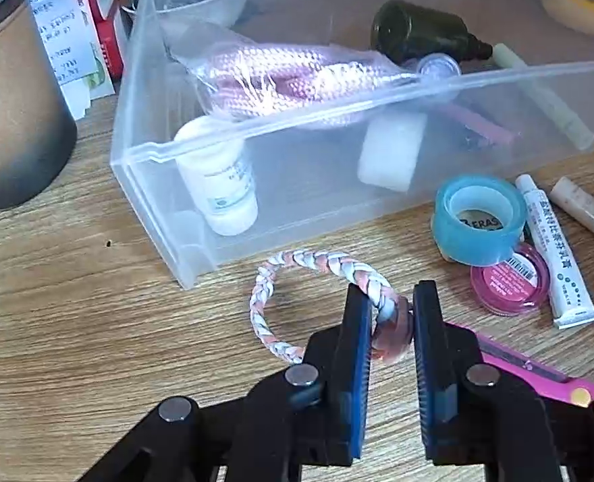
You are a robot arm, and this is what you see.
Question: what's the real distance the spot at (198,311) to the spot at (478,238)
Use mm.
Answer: approximately 119mm

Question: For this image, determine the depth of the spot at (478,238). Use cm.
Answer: approximately 14.8cm

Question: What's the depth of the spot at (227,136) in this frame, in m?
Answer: approximately 0.123m

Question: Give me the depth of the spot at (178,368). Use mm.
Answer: approximately 160mm

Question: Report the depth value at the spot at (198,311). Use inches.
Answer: approximately 6.9in

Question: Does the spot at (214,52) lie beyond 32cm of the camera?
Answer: no

